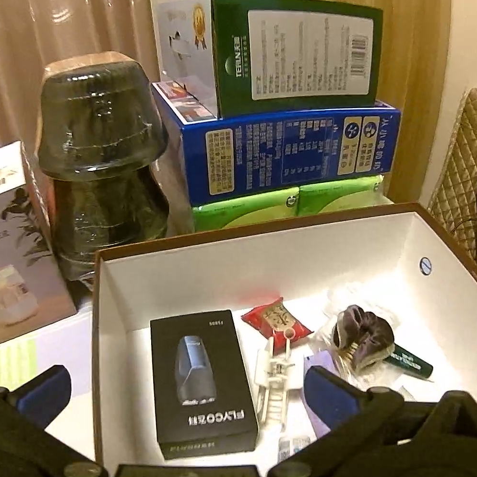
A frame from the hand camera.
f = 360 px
(1) If you flipped this picture across its vertical axis, on which side of the green tube would the white clip be: right or left?
A) left
B) right
Solution: B
(2) If this photo were mirrored left to right, would the dark brown scrunchie end up on the right half?
A) no
B) yes
Solution: A
(3) Is a rightward sweep from the image centre the one that risks meeting the green tube?
A) yes
B) no
Solution: A
(4) Looking from the camera, where would a wedge on the dark brown scrunchie stop it from drifting sideways into the white clip, right or left?
A) right
B) left
Solution: B
